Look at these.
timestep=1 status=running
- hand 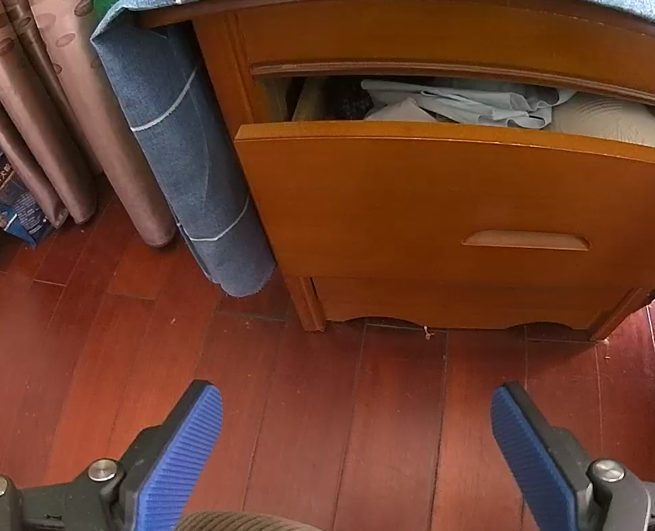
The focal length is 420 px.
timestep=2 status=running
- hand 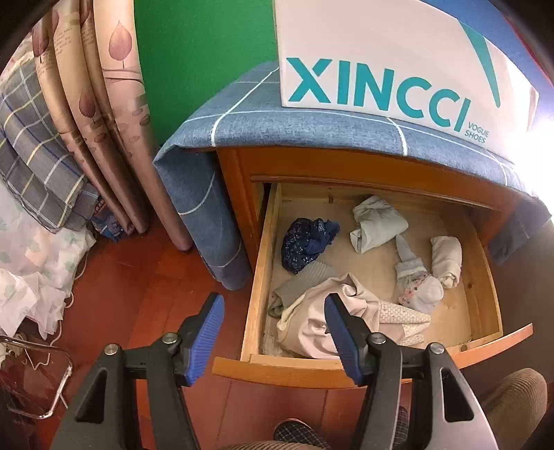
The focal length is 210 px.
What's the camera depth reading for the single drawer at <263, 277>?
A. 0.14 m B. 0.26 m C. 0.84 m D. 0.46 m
B.
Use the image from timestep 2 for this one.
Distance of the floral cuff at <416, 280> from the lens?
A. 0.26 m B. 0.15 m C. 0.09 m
A.
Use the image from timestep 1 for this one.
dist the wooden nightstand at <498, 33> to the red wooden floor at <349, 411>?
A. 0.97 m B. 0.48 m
B.
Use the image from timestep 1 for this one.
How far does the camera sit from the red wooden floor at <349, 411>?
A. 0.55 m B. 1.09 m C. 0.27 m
A.
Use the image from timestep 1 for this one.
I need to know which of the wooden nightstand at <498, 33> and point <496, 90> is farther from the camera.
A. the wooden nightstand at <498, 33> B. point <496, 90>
B.
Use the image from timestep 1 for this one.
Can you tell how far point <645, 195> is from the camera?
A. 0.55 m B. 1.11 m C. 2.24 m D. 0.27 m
D.
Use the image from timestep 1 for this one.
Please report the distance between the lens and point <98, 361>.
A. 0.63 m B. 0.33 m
A.
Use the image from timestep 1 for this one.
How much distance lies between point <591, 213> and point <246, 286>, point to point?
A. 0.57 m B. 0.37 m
B.
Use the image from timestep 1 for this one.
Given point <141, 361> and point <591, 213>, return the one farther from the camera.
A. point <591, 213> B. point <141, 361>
B.
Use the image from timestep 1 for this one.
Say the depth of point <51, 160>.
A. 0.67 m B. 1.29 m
A.
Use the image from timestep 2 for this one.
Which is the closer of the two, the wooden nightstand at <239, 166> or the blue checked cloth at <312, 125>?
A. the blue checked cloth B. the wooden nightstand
A.
